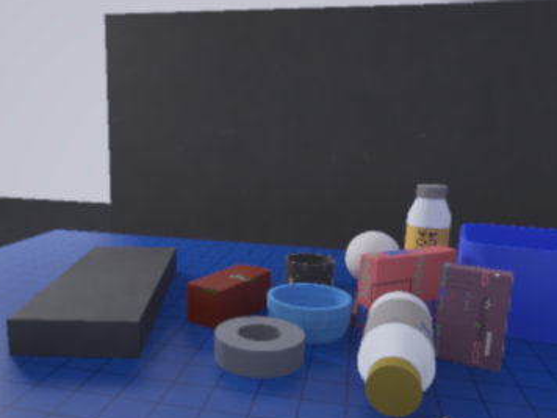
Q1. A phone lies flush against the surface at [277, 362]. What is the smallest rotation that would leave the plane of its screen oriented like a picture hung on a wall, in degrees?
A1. 0 degrees.

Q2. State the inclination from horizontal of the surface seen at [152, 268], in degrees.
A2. 0 degrees.

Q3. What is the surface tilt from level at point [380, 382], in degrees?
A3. 90 degrees.

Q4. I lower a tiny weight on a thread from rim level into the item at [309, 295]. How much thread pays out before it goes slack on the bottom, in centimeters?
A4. 2 cm.

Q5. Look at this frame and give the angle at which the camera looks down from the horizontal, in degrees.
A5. 9 degrees.

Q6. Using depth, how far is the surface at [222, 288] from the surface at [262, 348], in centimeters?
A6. 8 cm.

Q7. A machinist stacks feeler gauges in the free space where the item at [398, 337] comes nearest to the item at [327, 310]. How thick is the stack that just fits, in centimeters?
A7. 2 cm.

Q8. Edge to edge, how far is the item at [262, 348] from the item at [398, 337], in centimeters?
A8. 4 cm.

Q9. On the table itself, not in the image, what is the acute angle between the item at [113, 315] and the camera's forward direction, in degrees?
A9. 5 degrees.

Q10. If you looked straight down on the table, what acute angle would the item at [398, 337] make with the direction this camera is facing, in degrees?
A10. 14 degrees.

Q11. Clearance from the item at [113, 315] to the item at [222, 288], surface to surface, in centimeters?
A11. 3 cm.

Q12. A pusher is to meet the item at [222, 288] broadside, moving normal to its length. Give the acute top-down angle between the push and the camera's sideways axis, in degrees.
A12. 29 degrees.

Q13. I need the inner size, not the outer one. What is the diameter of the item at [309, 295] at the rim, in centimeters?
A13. 6 cm.

